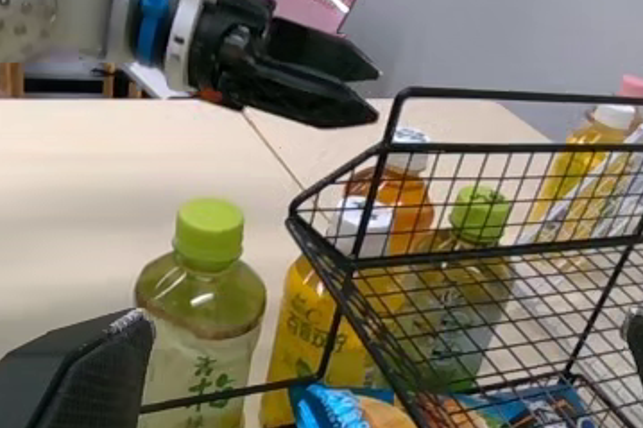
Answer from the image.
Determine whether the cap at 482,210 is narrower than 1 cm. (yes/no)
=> no
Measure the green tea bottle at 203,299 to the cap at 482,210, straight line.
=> They're about 15.4 cm apart.
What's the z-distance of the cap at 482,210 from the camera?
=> Looks like 37.3 cm.
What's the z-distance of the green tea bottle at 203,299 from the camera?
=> I'd say 32.4 cm.
